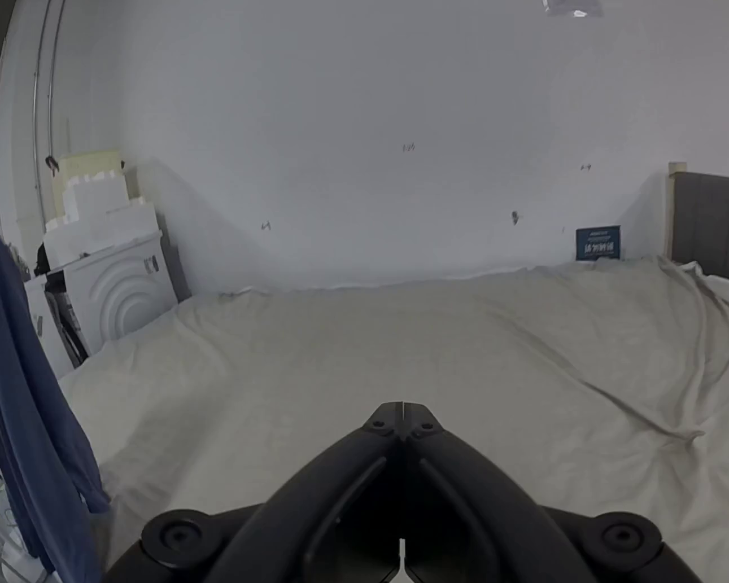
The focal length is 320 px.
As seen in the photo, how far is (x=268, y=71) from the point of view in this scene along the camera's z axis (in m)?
1.046

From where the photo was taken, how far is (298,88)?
1.041 meters

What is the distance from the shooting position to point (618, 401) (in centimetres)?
35.4

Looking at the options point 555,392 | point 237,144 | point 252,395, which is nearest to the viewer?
point 555,392

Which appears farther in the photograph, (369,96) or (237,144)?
(237,144)

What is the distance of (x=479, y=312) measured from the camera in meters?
0.737

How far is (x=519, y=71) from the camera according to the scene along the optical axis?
79.3 centimetres

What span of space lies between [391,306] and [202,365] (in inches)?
21.12

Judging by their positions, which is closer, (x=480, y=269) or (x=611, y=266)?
(x=611, y=266)

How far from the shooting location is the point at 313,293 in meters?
1.131

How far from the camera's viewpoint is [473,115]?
2.958ft

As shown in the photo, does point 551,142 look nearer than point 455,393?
No

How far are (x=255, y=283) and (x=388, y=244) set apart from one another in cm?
65.4

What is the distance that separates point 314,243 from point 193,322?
0.552m

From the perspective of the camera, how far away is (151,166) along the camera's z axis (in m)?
1.408

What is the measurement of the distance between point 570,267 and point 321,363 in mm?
809

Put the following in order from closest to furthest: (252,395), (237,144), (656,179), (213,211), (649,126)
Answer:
(252,395) < (649,126) < (656,179) < (237,144) < (213,211)

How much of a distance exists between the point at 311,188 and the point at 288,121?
0.284 m

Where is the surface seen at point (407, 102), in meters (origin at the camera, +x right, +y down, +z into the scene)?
(0.133, -0.636, 0.951)

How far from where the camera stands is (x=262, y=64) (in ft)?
3.413

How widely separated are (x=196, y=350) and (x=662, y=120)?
5.555ft

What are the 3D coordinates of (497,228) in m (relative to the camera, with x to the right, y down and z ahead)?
(0.454, -0.212, 1.014)

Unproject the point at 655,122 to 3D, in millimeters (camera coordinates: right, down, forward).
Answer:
(991, -573, 675)
